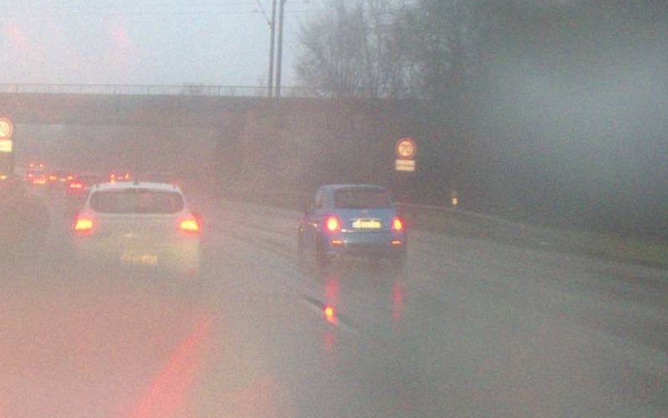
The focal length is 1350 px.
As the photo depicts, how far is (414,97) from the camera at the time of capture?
50964 mm

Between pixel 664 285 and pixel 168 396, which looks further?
pixel 664 285

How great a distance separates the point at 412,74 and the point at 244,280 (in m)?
35.2

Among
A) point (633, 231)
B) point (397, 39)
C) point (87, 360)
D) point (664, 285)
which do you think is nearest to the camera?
point (87, 360)

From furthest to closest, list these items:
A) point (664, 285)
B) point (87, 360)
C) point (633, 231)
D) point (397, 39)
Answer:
point (397, 39) > point (633, 231) > point (664, 285) > point (87, 360)

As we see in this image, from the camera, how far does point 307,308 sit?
2374cm

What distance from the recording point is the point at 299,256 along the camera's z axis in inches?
936

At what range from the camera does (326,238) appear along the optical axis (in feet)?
77.8

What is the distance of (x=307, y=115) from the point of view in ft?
168

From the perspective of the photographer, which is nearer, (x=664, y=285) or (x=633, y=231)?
(x=664, y=285)

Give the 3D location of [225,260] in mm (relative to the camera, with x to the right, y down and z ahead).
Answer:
(-1310, 594, 16246)

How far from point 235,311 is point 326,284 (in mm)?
7536

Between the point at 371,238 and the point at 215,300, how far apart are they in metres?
7.73

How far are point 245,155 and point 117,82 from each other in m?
34.4

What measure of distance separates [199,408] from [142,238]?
204 centimetres

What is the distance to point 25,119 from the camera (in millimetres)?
49230

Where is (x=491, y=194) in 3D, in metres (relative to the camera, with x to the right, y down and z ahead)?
(5.74, -0.53, 50.88)

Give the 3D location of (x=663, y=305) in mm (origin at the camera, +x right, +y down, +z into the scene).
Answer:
(5537, 1556, 23709)

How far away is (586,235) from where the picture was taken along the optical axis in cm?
3952

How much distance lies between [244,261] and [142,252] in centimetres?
123

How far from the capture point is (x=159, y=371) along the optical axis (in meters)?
16.1

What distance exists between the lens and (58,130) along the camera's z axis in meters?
49.5
